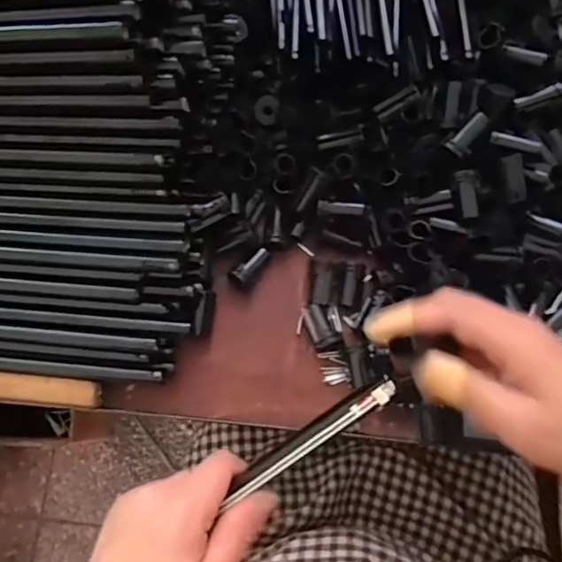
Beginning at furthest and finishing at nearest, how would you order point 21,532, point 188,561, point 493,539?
point 21,532
point 493,539
point 188,561

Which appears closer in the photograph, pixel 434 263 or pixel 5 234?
pixel 5 234

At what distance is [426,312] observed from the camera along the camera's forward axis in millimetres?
267

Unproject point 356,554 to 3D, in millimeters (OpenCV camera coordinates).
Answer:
(58, 214, 416)

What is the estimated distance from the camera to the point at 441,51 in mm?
371

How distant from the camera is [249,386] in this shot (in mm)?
394

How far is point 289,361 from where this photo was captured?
400 mm

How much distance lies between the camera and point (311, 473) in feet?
1.686

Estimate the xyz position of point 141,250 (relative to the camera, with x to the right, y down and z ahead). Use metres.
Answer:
(-0.097, -0.021, 0.350)

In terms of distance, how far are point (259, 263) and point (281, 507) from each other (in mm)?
242

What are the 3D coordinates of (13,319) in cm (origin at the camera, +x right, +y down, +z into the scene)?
(-19.0, 2.7, 35.6)

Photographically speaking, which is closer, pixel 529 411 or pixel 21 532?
pixel 529 411

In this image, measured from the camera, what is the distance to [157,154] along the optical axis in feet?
1.075

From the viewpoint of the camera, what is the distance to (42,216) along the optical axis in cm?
35.5

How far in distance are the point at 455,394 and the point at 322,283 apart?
6.34 inches

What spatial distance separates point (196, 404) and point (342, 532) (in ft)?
0.553

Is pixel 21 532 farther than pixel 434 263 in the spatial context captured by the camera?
Yes

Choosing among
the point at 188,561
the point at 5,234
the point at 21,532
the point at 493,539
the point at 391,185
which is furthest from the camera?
the point at 21,532

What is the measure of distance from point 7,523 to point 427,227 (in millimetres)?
1000

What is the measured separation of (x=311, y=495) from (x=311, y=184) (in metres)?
0.297

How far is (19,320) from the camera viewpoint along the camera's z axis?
357 millimetres

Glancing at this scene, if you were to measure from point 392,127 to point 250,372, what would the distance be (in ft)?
0.718

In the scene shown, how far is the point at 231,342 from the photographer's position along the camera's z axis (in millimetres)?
400
